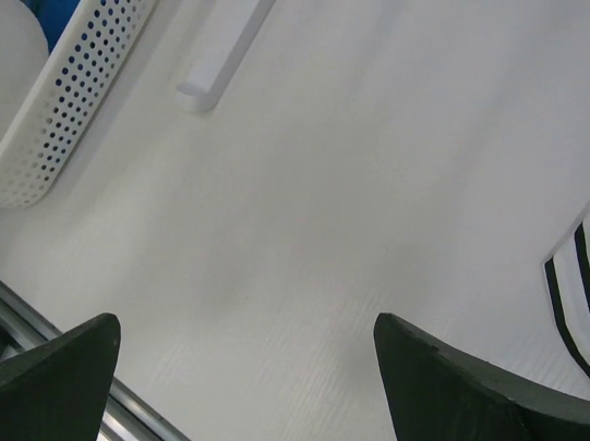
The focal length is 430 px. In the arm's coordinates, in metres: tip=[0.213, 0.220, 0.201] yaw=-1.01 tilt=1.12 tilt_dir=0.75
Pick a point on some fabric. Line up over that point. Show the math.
Fabric: pixel (576, 271)
Spot straight below the gripper: (340, 341)
Error right in the image: about 0.154 m
Error up in the image: about 0.042 m
Image right, in the arm's axes = (cos(yaw), sin(yaw)) = (cos(-1.01), sin(-1.01)) = (0.532, -0.847)
Image up, in the arm's axes = (-sin(yaw), cos(yaw)) = (0.847, 0.532)
Move = error right * image right + error up * image up = 0.154 * (0.532, -0.847) + 0.042 * (0.847, 0.532) = (0.118, -0.108) m
Target = tip + move = (0.213, 0.220) + (0.118, -0.108) = (0.331, 0.112) m
Distance to move = sqrt(0.118^2 + (-0.108)^2) = 0.160 m
Lined up already (within 0.02 m)? 0.160 >= 0.02, so no
